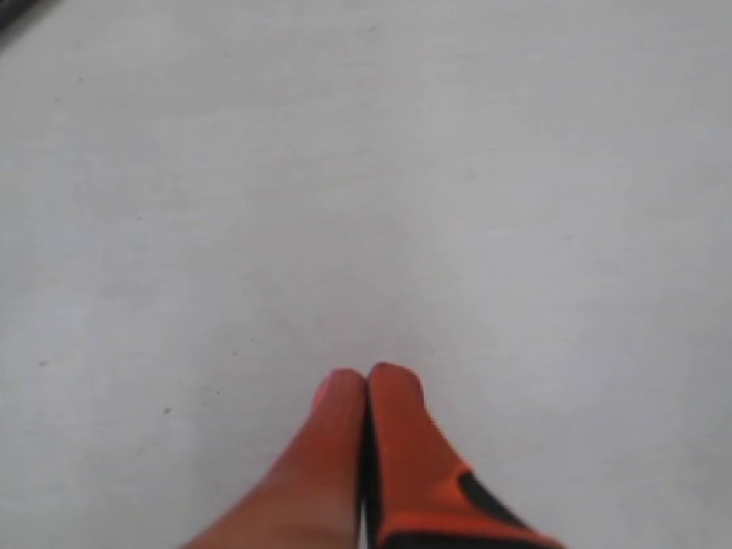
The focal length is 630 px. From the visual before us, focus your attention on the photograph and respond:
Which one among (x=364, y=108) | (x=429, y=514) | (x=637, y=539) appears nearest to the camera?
(x=429, y=514)

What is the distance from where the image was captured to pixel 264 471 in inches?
8.72

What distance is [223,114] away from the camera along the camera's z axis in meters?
0.236

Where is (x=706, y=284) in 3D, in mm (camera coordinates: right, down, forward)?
(110, 3, 205)

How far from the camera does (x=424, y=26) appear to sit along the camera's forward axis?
227 mm

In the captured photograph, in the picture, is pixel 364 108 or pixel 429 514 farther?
pixel 364 108

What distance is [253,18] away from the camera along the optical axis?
0.780 feet

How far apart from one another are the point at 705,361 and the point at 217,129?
7.29 inches

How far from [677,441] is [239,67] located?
0.198m

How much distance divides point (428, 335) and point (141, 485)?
0.371 ft

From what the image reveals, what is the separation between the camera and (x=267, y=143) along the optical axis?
232 mm

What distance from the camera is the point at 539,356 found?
0.211m

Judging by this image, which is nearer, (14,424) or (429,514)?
(429,514)

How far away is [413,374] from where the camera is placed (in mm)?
216

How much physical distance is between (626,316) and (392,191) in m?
0.088

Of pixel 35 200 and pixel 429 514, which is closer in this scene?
pixel 429 514

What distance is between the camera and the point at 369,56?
0.753ft

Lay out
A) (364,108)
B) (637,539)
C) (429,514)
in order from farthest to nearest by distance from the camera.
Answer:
(364,108) > (637,539) > (429,514)

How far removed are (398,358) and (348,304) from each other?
0.025 meters

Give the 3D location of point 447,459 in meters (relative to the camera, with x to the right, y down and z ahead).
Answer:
(0.011, 0.025, 0.086)

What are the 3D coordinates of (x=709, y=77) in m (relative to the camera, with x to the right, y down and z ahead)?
(0.115, -0.066, 0.211)

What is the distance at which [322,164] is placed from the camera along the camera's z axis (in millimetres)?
228

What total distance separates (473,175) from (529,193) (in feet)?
0.065
